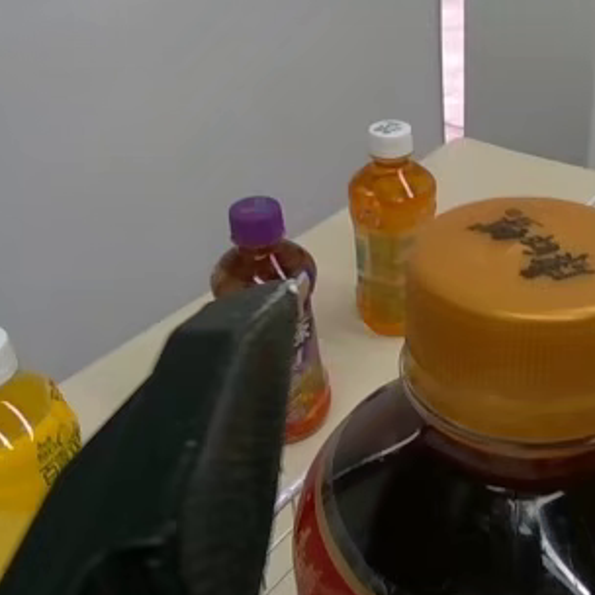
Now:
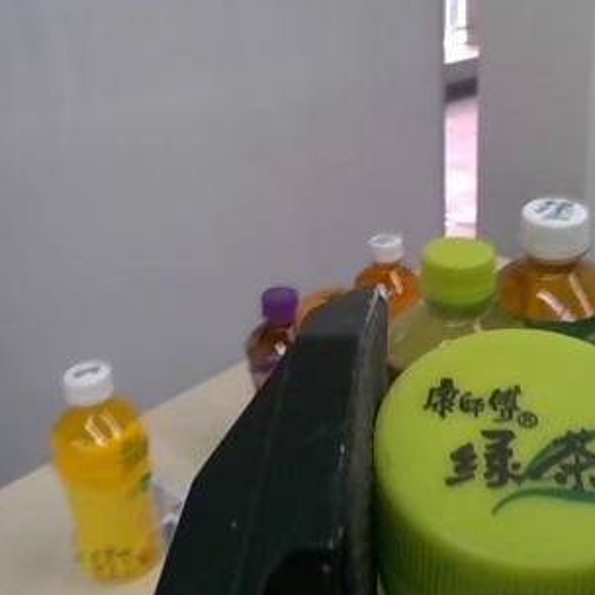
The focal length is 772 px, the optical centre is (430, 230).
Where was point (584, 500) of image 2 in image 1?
moved
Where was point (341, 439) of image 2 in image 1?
on the gripper
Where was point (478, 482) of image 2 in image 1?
moved
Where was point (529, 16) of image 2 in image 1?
out of view
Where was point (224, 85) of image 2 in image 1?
out of view
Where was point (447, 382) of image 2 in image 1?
on the gripper
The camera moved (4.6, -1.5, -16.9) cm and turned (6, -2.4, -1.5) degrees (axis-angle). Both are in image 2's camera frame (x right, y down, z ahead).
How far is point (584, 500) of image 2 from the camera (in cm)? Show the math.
Match in image 1: it moved, so can't triangulate
Depth ≈ 6.8 cm
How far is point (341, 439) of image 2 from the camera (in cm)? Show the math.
Match in image 1: it moves with the camera, so can't triangulate
Depth ≈ 6.5 cm
